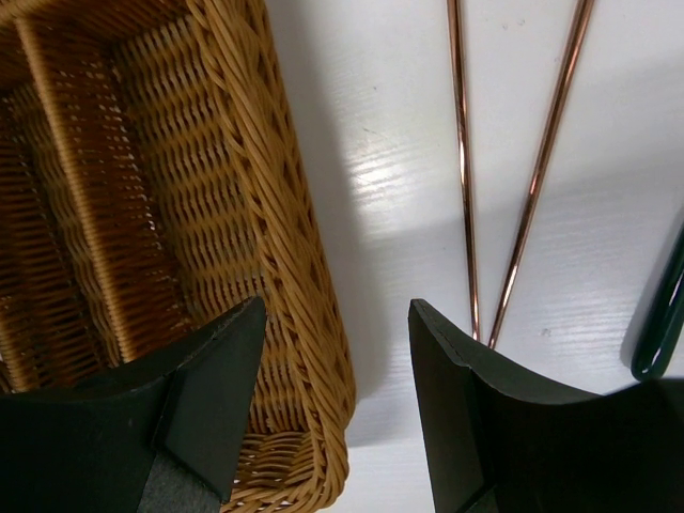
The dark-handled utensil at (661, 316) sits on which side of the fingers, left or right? Right
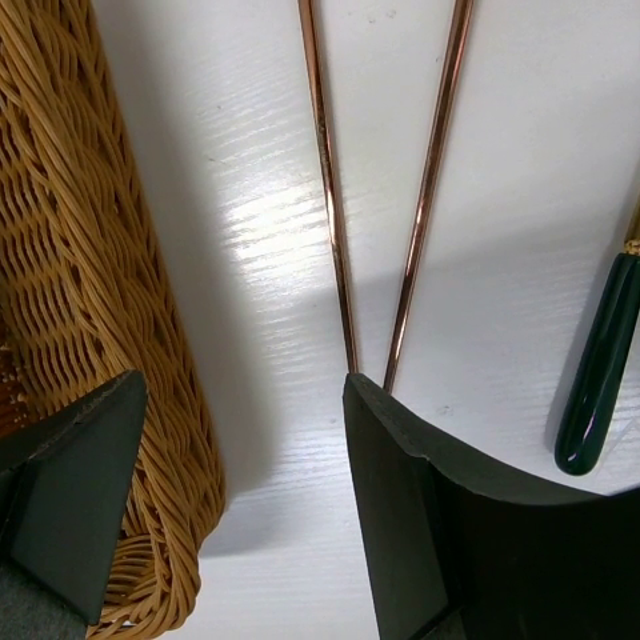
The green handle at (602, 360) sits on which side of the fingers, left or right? Right
